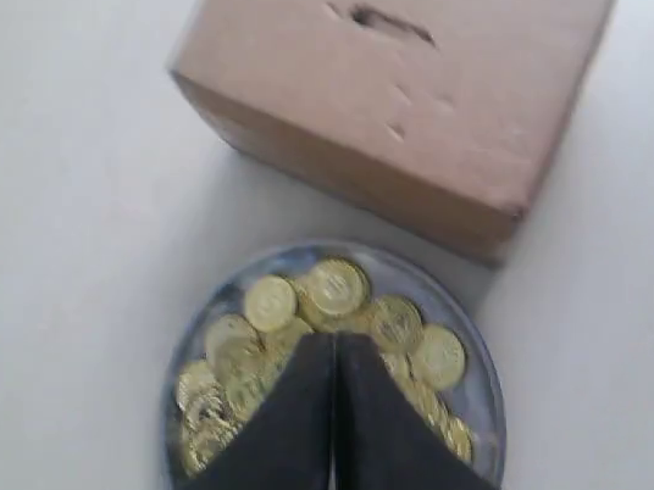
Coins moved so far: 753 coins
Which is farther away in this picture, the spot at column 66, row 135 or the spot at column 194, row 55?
The spot at column 66, row 135
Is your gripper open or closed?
Your question's answer is that my gripper looks closed.
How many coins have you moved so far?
753 coins
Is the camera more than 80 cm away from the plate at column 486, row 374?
No
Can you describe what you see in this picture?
Dark gripper fingers are over a round metal plate of gold-coloured coins, with a brown cardboard box beside it on a pale surface.
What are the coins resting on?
A round metal plate
